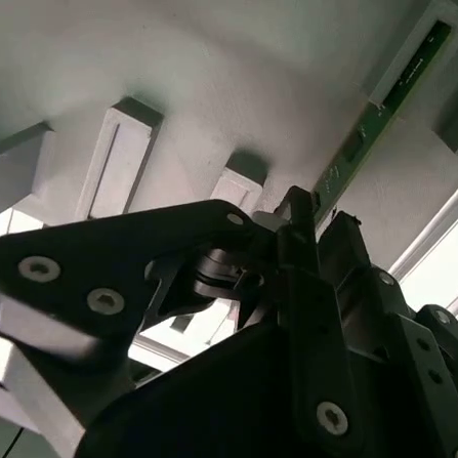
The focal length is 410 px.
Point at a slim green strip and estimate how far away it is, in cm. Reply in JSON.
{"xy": [375, 120], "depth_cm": 14.2}
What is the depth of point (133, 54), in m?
0.15
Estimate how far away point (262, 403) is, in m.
0.07
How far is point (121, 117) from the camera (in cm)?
15.0
